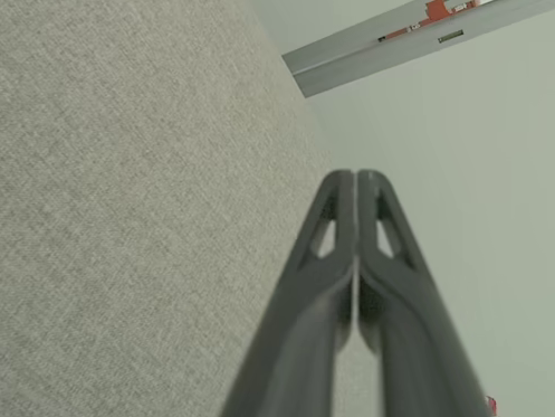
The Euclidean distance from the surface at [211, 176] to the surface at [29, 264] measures 120 mm.
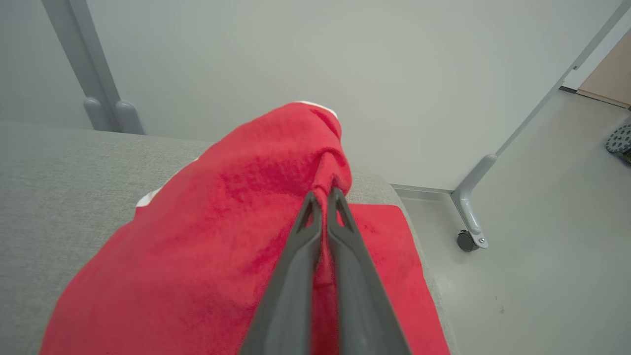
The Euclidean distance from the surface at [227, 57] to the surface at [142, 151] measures 291 mm.
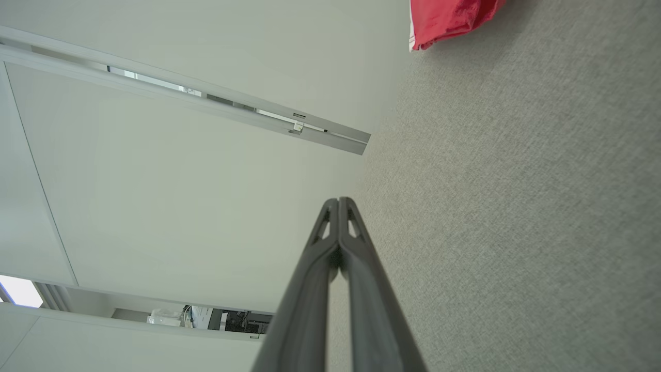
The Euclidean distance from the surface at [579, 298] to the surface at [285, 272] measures 1122 mm.
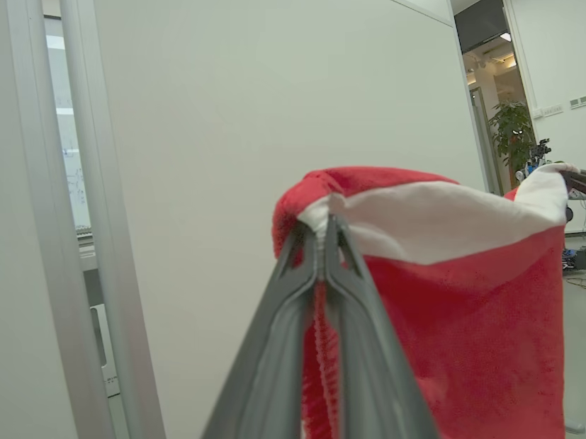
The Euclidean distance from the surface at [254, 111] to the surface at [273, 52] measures 124 mm.
